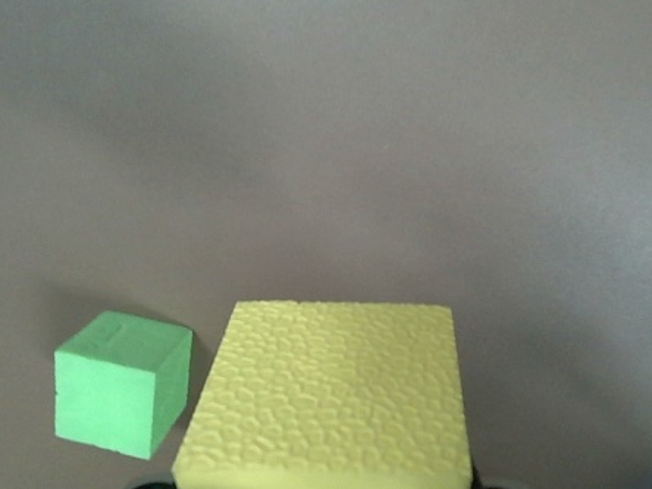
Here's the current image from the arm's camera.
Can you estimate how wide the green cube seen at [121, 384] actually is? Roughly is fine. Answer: I'd estimate 9 cm.
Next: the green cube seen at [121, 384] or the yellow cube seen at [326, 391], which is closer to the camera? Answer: the yellow cube
